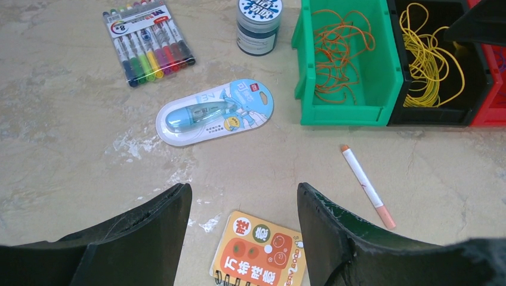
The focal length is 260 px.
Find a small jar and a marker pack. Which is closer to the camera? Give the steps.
Small jar: pixel (259, 12), depth: about 34.1 cm
Marker pack: pixel (153, 52), depth: about 37.8 cm
Compare the depths: 34.1 < 37.8
Closer to the camera: small jar
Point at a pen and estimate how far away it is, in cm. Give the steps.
Location: (382, 211)
Edge pixels: (343, 146), (392, 228)
Apparent span = sqrt((392 - 343)^2 + (228 - 146)^2) = 96 px
True span: about 12.4 cm
Distance from the camera = focal length * true span / apparent span = 260 * 12.4 / 96 = 33.6 cm
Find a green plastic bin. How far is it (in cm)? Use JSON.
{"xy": [376, 62], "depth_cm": 35.7}
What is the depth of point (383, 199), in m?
0.347
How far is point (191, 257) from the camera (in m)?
0.309
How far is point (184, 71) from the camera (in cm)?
38.5
